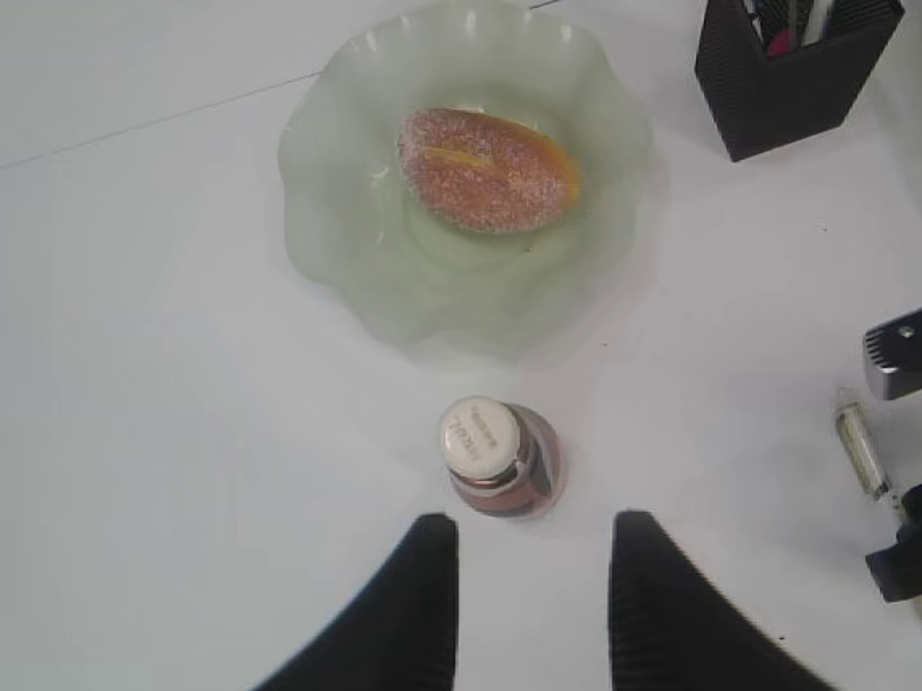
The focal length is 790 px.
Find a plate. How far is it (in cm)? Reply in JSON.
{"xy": [323, 209], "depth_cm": 47.9}
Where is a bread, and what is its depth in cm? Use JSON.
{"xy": [490, 168], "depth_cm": 44.8}
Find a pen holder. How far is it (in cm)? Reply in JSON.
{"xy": [792, 89], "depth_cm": 43.0}
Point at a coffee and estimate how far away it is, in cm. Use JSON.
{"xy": [499, 460], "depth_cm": 31.0}
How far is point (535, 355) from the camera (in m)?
0.48
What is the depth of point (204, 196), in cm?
53.4
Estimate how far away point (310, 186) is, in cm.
47.7
